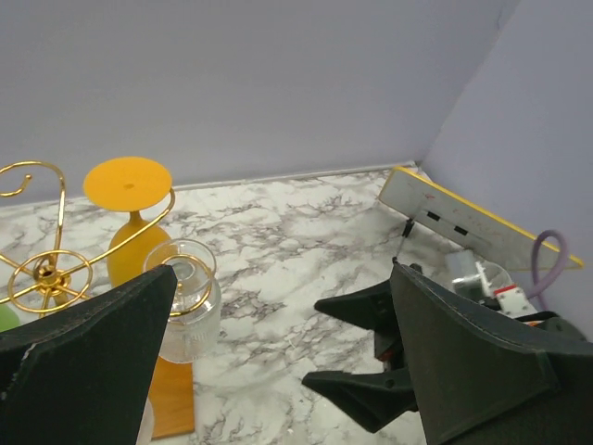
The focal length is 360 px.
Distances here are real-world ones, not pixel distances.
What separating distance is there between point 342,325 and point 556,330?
16.11 inches

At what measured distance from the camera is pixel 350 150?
0.950 meters

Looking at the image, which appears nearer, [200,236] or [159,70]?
[159,70]

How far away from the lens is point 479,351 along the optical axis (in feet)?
0.257

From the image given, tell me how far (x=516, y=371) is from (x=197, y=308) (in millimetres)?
246

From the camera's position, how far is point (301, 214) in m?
0.840

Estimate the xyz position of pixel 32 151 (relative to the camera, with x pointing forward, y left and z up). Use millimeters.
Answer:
(631, 469, 133)

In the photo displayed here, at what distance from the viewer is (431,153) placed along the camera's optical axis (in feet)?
3.551

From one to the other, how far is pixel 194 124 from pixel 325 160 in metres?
0.360

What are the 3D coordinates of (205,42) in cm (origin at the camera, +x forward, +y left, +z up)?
(59.5, 15.6, 30.5)

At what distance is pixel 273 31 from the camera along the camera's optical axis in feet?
2.044

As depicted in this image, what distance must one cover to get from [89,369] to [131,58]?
2.005ft

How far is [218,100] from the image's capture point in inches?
27.13

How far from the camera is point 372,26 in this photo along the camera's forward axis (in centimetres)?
69.0

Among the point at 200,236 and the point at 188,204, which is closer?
the point at 200,236

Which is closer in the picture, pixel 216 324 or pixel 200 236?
pixel 216 324

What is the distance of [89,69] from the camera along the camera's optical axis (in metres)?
0.563

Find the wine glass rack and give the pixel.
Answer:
(42, 269)
